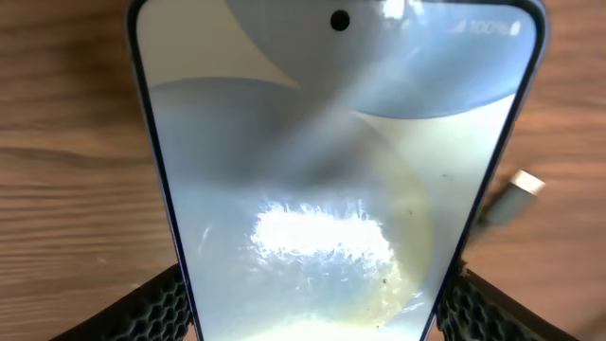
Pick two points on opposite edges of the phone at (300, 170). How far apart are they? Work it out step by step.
Real size ≈ 7.8 cm
Edges: (158, 170), (493, 170)
Size in the image = 493 - 158 = 335 px
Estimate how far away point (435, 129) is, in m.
0.07
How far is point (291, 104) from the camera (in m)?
0.07
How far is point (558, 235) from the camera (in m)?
0.17
